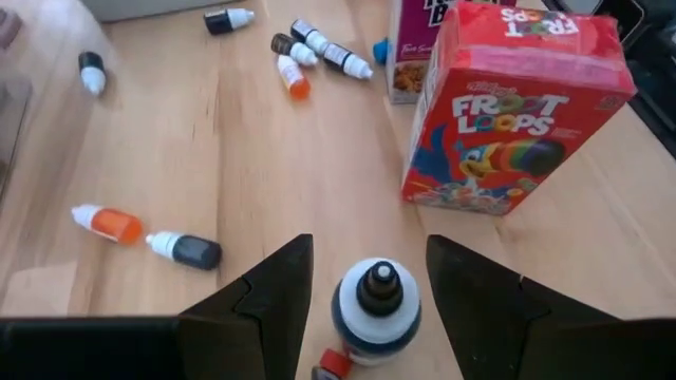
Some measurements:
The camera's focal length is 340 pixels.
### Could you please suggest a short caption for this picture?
Little bottles and cereal boxes on a wooden table

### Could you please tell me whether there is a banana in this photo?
No, there is no banana to be seen in this photo.

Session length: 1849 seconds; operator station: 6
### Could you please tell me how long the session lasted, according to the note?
The session lasted 1849 seconds.

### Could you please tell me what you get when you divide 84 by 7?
Dividing 84 by 7 gives 12.

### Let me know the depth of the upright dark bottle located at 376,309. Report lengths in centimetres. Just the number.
11

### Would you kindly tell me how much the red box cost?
I'm sorry, but I can't tell the price of the red box from a photo.

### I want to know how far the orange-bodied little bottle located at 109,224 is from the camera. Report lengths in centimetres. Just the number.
22

